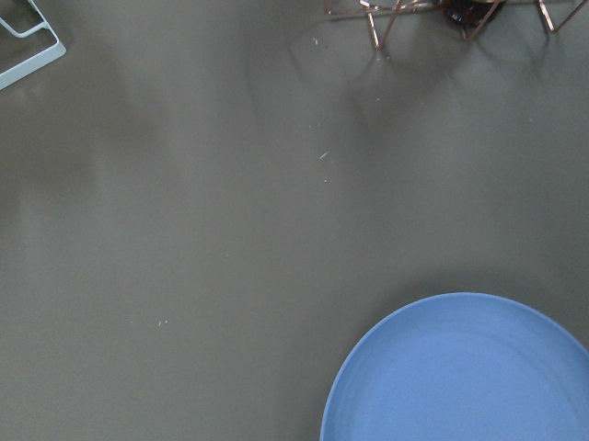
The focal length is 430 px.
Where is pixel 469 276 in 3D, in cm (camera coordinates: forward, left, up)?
(35.4, -14.4, -4.4)

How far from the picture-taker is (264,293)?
1.123 ft

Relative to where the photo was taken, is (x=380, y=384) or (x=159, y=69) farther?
(x=159, y=69)

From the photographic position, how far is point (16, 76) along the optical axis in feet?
1.220

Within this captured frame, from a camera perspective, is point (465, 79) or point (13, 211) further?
point (465, 79)

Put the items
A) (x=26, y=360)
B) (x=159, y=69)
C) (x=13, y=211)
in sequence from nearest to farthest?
(x=26, y=360) < (x=13, y=211) < (x=159, y=69)

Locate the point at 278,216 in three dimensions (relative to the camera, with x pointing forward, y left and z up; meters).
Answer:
(0.357, 0.014, 0.006)

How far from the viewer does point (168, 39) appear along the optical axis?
391 mm

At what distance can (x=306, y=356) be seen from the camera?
333mm

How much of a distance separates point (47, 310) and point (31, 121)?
16.2 centimetres

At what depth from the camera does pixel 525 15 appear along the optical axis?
419 millimetres

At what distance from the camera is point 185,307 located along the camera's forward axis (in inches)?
13.26

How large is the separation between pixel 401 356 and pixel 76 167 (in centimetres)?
30.6

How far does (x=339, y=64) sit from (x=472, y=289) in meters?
0.231

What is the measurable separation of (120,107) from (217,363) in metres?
0.234

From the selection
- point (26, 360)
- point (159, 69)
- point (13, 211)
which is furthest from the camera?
point (159, 69)

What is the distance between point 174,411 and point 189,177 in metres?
0.184

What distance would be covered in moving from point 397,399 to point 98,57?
0.385m

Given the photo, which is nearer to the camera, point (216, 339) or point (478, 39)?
point (216, 339)

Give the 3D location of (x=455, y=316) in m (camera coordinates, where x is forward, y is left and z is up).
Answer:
(0.334, -0.125, -0.073)

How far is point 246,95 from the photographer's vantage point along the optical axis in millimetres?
382

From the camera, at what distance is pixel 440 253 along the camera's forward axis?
1.171ft

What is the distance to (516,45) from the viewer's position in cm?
41.0
